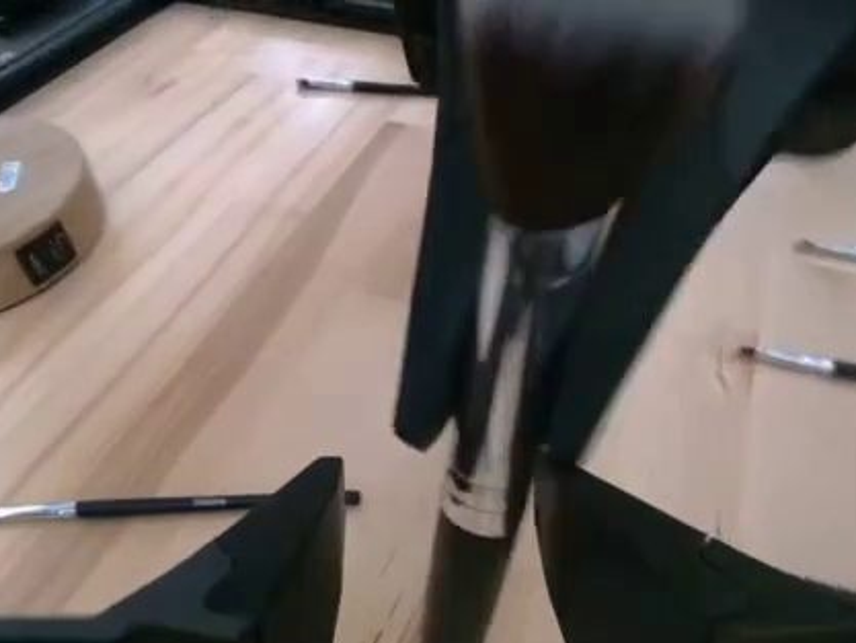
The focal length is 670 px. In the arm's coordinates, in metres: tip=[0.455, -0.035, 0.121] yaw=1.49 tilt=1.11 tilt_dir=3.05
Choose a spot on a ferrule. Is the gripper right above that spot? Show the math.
Ferrule: pixel (512, 339)
Spot straight below the gripper: (444, 491)
Error right in the image ≈ 0.004 m
Error up in the image ≈ -0.005 m (measured parallel to the ground, though from here the point appears above the landing spot)
Image right, in the arm's axes = (cos(yaw), sin(yaw)) = (cos(1.49), sin(1.49)) = (0.081, 0.997)
Image up, in the arm's axes = (-sin(yaw), cos(yaw)) = (-0.997, 0.081)
Move = error right * image right + error up * image up = 0.004 * (0.081, 0.997) + (-0.005) * (-0.997, 0.081) = (0.005, 0.004) m
Goal = tip + move = (0.455, -0.035) + (0.005, 0.004) = (0.460, -0.031) m
Length of the move = sqrt(0.005^2 + 0.004^2) = 0.006 m
Lined up (within 0.02 m)? 0.006 < 0.02, so yes
